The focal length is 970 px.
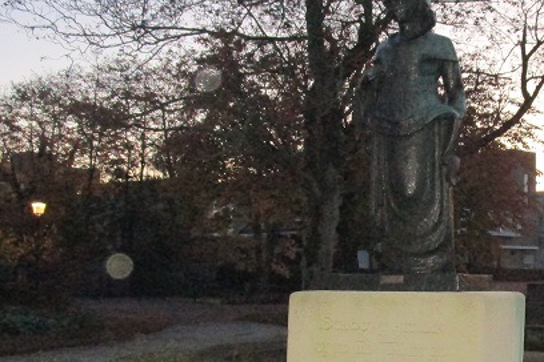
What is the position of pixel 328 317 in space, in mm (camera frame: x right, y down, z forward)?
(328, 798, 5631)

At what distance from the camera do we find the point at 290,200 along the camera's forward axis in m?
18.2

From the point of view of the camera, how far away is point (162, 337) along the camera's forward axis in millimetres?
21949

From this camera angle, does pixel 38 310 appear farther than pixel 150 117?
Yes

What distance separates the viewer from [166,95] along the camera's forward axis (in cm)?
1452

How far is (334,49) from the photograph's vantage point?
48.6ft

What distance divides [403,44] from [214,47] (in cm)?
868

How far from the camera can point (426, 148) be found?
6024mm

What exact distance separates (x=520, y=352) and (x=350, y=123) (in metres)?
9.80

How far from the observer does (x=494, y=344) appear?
5167mm

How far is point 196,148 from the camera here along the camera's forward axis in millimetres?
15069

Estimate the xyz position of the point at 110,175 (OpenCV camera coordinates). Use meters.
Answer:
(-6.37, -0.18, 40.43)

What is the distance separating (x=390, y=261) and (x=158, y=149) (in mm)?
9659

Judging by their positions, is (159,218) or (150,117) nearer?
(150,117)

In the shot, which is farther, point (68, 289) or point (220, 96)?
point (68, 289)

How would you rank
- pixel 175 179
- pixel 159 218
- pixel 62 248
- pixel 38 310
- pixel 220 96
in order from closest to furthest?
pixel 220 96, pixel 175 179, pixel 38 310, pixel 62 248, pixel 159 218

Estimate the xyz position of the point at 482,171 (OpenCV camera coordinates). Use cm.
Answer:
(381, -20, 1733)

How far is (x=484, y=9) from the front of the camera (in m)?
15.9

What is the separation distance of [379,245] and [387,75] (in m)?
1.10

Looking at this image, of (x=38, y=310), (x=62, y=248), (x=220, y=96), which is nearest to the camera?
(x=220, y=96)

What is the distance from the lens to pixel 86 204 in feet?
143

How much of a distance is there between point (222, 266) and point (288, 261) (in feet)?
21.8

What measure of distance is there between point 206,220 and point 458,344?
2757 cm
